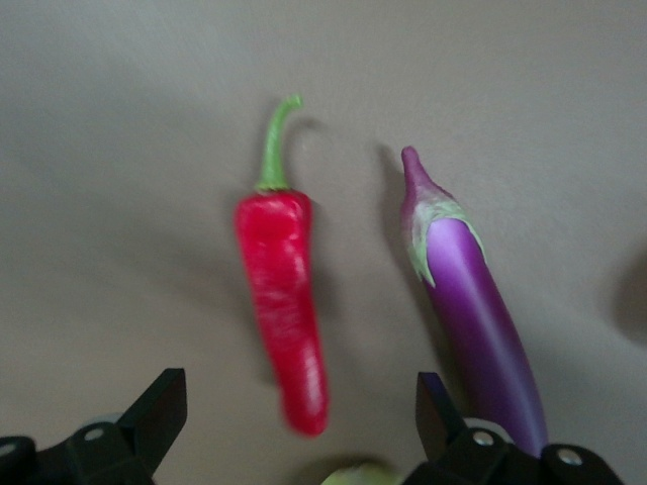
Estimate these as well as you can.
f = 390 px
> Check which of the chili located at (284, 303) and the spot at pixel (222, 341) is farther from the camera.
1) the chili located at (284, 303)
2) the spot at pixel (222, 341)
2
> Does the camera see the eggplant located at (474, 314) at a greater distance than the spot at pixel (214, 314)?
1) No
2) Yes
1
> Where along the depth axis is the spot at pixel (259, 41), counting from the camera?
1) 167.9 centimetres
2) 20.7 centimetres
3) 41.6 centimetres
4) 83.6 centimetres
2
